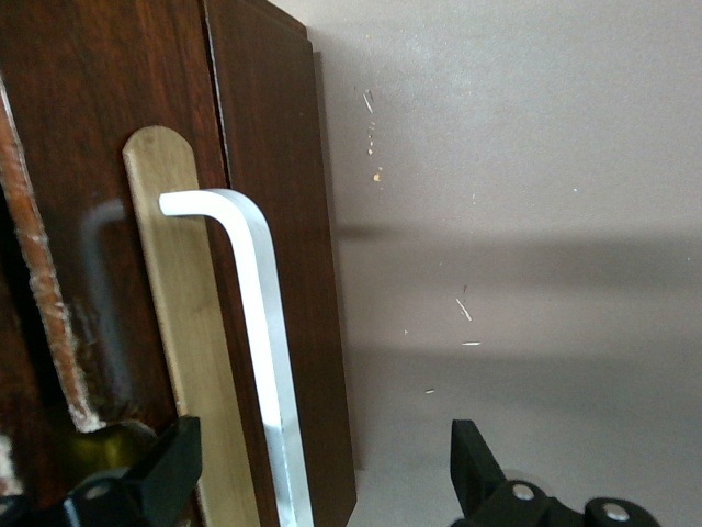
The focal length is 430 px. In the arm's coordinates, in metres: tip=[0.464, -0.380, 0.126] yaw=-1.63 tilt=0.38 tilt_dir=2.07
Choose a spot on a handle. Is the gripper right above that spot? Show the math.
Handle: at (258, 307)
Where the gripper would land: (403, 305)
Gap right in the image ≈ -0.012 m
Gap up in the image ≈ 0.057 m
Image right, in the arm's axes = (cos(yaw), sin(yaw)) = (cos(-1.63), sin(-1.63)) = (-0.059, -0.998)
Image up, in the arm's axes = (-sin(yaw), cos(yaw)) = (0.998, -0.059)
Move = gap right × image right + gap up × image up = -0.012 × (-0.059, -0.998) + 0.057 × (0.998, -0.059) = (0.058, 0.009) m
Goal = tip + move = (0.464, -0.380) + (0.058, 0.009) = (0.522, -0.371) m
Distance to move = √(0.058² + 0.009²) = 0.059 m
Lined up (within 0.02 m)? 0.059 ≥ 0.02, so no
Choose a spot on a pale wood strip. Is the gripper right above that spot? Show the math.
Pale wood strip: at (180, 284)
Where the gripper would land: (403, 305)
Gap right in the image ≈ -0.041 m
Gap up in the image ≈ 0.063 m
Image right, in the arm's axes = (cos(yaw), sin(yaw)) = (cos(-1.63), sin(-1.63)) = (-0.059, -0.998)
Image up, in the arm's axes = (-sin(yaw), cos(yaw)) = (0.998, -0.059)
Move = gap right × image right + gap up × image up = -0.041 × (-0.059, -0.998) + 0.063 × (0.998, -0.059) = (0.065, 0.037) m
Goal = tip + move = (0.464, -0.380) + (0.065, 0.037) = (0.529, -0.343) m
Distance to move = √(0.065² + 0.037²) = 0.075 m
Lined up (within 0.02 m)? 0.075 ≥ 0.02, so no
